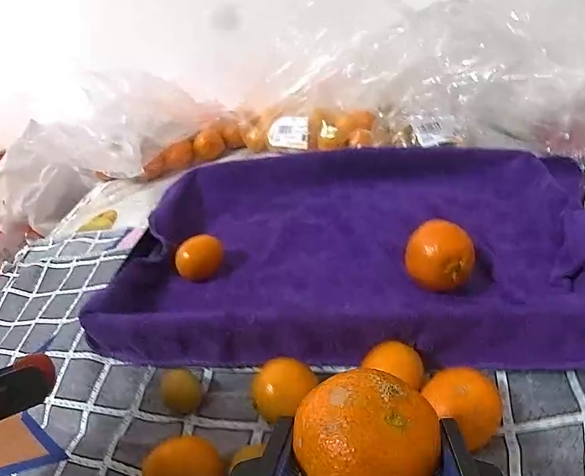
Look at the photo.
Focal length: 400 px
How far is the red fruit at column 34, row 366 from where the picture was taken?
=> 157 millimeters.
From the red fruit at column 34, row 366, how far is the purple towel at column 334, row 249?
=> 211 millimeters.
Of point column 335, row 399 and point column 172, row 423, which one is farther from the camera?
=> Point column 172, row 423.
